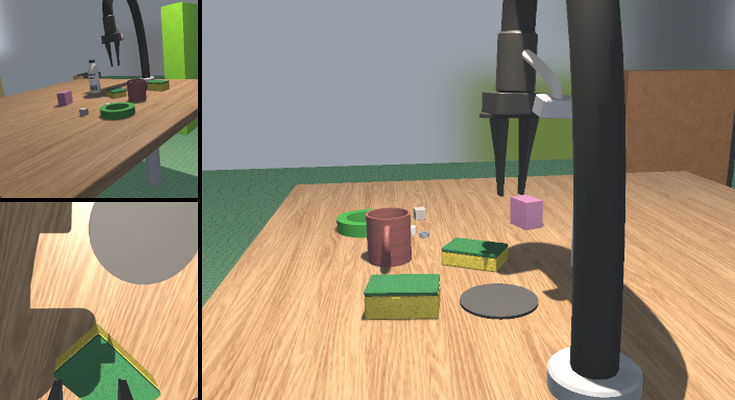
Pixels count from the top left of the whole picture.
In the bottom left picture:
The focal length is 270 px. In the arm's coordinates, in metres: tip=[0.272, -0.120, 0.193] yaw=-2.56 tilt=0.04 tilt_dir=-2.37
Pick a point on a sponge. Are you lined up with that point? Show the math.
Sponge: pixel (102, 371)
Spot straight below the gripper: (85, 303)
Gap right in the image ≈ 0.015 m
Gap up in the image ≈ -0.058 m
Image right, in the arm's axes = (cos(yaw), sin(yaw)) = (cos(-2.56), sin(-2.56)) = (-0.836, -0.549)
Image up, in the arm's axes = (-sin(yaw), cos(yaw)) = (0.549, -0.836)
Move = gap right · image right + gap up · image up = 0.015 · (-0.836, -0.549) + (-0.058) · (0.549, -0.836) = (-0.044, 0.040) m
Target = tip + move = (0.272, -0.120) + (-0.044, 0.040) = (0.228, -0.080) m
Length of the move = √((-0.044)² + 0.040²) = 0.059 m
Lined up (within 0.02 m)? 0.059 ≥ 0.02, so no
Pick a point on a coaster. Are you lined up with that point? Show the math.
Coaster: pixel (147, 224)
Spot straight below the gripper: (85, 303)
Gap right in the image ≈ 0.054 m
Gap up in the image ≈ 0.075 m
Image right, in the arm's axes = (cos(yaw), sin(yaw)) = (cos(-2.56), sin(-2.56)) = (-0.836, -0.549)
Image up, in the arm's axes = (-sin(yaw), cos(yaw)) = (0.549, -0.836)
Move = gap right · image right + gap up · image up = 0.054 · (-0.836, -0.549) + 0.075 · (0.549, -0.836) = (-0.004, -0.092) m
Target = tip + move = (0.272, -0.120) + (-0.004, -0.092) = (0.268, -0.212) m
Length of the move = √((-0.004)² + (-0.092)²) = 0.092 m
Lined up (within 0.02 m)? 0.092 ≥ 0.02, so no
